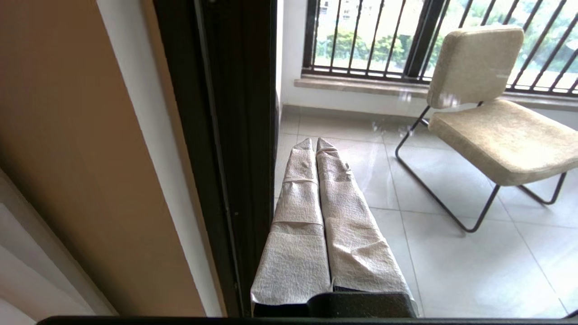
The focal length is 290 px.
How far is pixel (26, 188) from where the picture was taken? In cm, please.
Maybe 42.5 cm.
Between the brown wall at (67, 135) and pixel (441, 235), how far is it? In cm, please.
Roughly 154.5 cm in a straight line.
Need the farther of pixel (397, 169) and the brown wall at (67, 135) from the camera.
Pixel (397, 169) is deeper.
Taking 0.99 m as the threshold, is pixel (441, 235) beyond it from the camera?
Yes
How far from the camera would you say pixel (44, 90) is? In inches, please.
Approximately 12.0 in.
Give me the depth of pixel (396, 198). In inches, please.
Roughly 63.8 in from the viewpoint.
